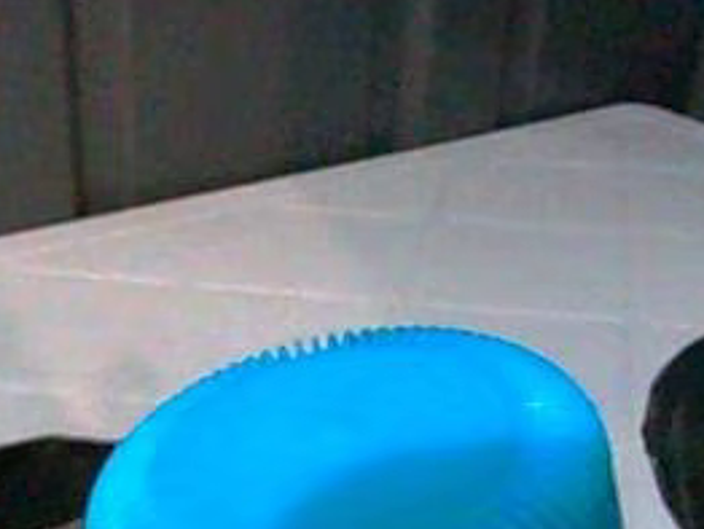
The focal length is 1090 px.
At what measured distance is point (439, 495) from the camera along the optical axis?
0.06 metres

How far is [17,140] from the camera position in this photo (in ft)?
1.89

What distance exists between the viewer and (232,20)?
0.64 meters

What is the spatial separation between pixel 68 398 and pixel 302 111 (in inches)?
11.68

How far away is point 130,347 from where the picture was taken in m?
0.49

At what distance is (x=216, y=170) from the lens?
26.08 inches

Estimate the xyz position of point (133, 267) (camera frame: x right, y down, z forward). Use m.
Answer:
(-0.116, 0.002, 0.561)

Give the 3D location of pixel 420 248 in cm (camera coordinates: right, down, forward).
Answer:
(3.6, -0.8, 61.2)

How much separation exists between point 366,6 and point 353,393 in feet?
2.13

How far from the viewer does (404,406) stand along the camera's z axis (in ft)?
0.22

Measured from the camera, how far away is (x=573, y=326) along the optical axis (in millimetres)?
545

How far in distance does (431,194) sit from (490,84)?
0.463 ft

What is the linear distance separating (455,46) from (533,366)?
0.69 metres

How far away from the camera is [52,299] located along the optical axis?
52.2 centimetres

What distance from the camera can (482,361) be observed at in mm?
74

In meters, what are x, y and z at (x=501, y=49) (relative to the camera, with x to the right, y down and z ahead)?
(0.100, -0.149, 0.779)
